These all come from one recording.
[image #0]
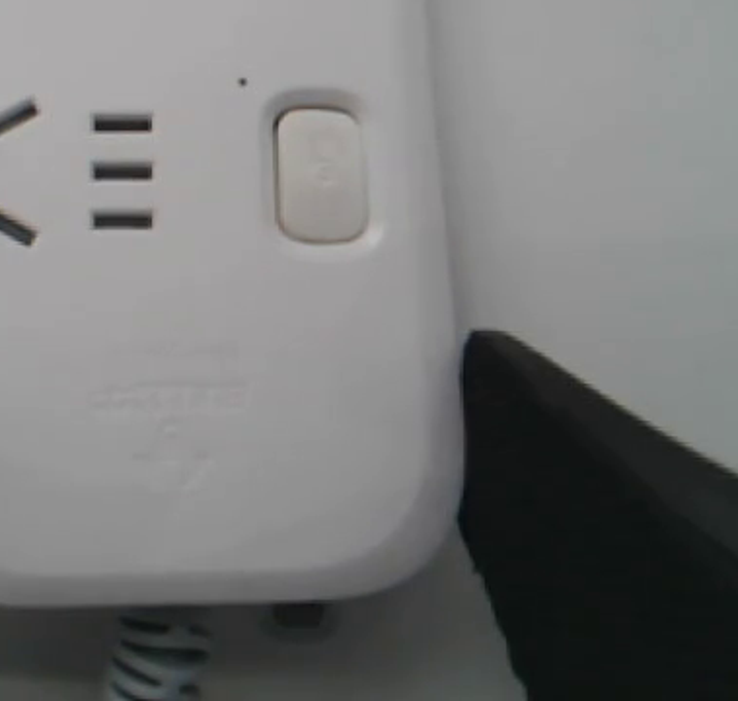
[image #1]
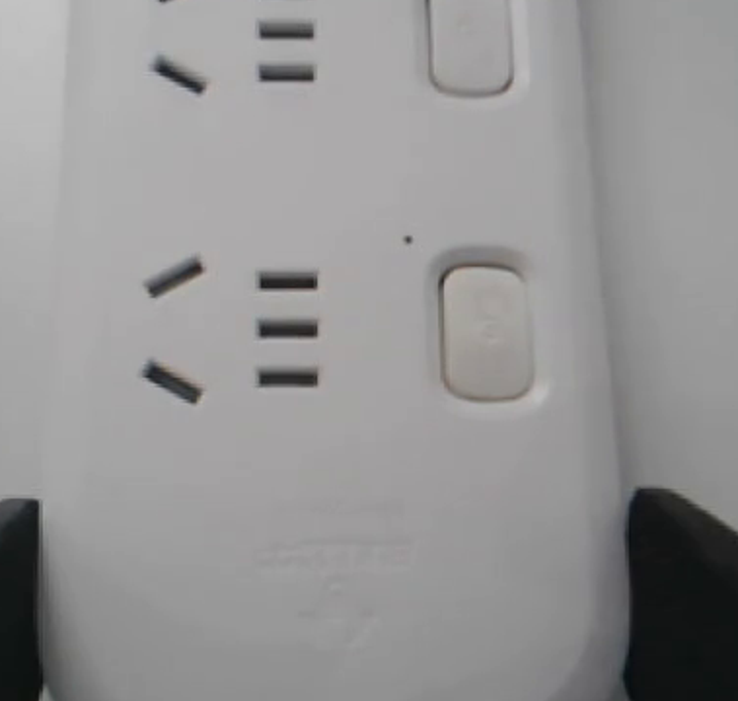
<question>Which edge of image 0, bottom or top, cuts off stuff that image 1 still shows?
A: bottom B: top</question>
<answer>B</answer>
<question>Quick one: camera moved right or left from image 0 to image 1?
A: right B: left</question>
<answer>B</answer>
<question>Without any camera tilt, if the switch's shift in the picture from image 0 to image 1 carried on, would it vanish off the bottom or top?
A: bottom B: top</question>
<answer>A</answer>
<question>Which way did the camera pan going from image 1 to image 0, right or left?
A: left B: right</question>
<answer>B</answer>
